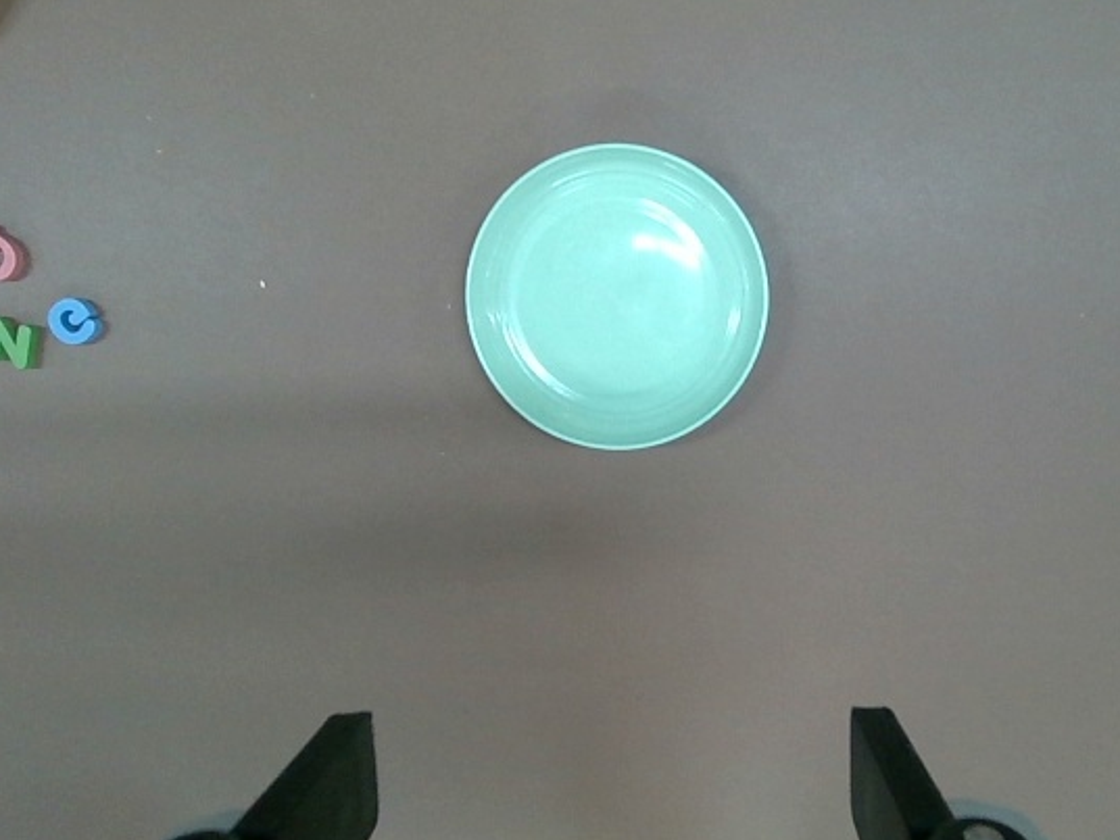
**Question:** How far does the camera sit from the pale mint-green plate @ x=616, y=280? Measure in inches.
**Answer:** 21.4 inches.

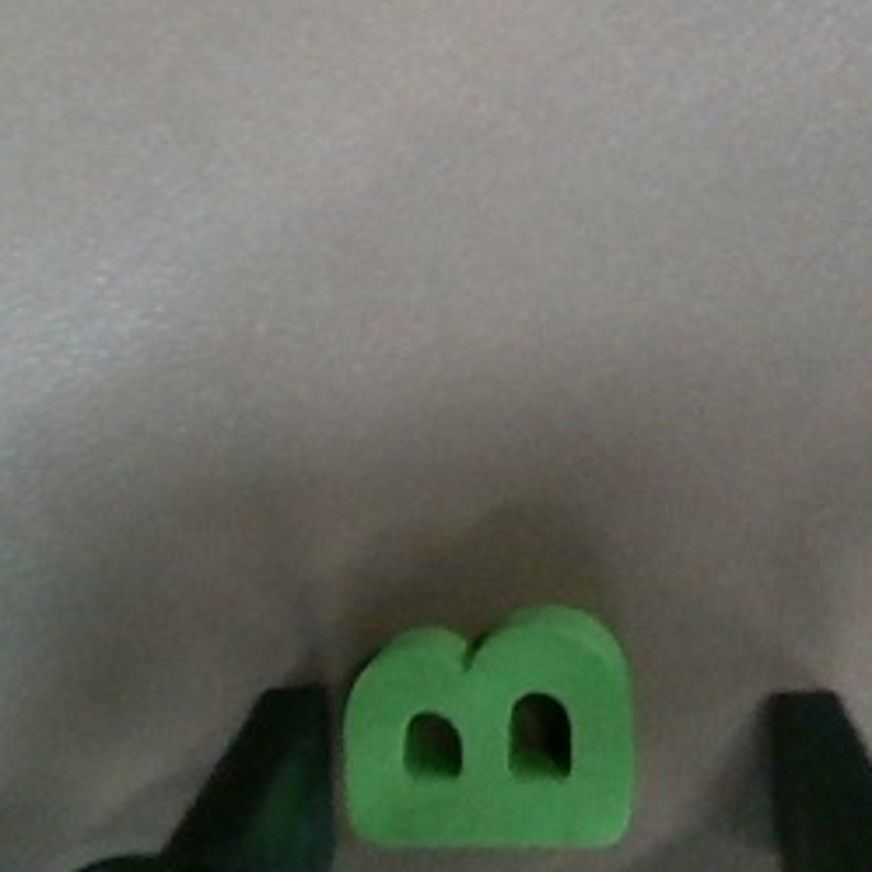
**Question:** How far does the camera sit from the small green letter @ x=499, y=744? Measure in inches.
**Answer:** 5.7 inches.

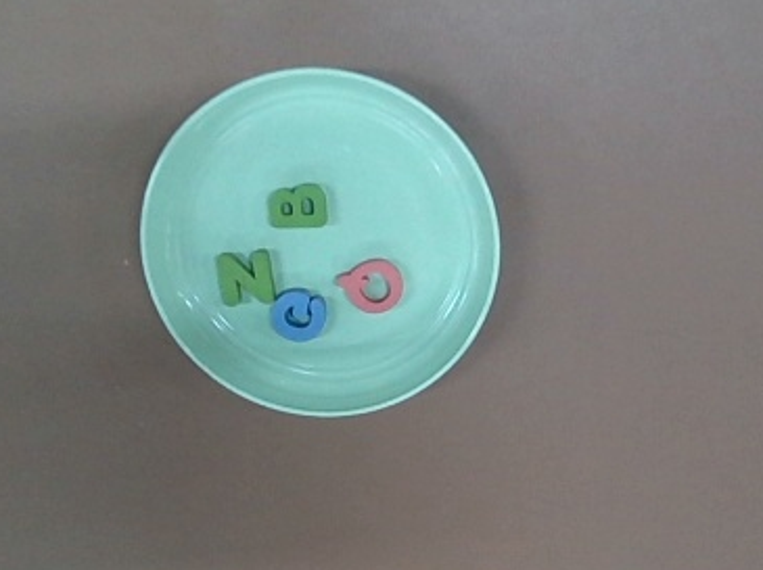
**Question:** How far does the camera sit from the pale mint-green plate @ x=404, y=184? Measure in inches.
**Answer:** 18.0 inches.

